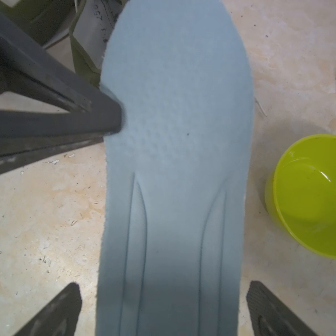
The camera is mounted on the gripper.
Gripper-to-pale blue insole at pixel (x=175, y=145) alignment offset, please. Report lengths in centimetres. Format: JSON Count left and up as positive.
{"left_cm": -0.4, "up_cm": 6.0}
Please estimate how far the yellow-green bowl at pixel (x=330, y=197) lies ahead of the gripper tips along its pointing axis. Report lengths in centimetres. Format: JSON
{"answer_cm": 12.5}
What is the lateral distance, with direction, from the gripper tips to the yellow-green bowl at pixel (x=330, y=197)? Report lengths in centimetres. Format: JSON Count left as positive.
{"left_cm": -18.9}
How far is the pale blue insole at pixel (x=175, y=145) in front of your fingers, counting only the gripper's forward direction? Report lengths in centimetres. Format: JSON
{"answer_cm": 2.6}
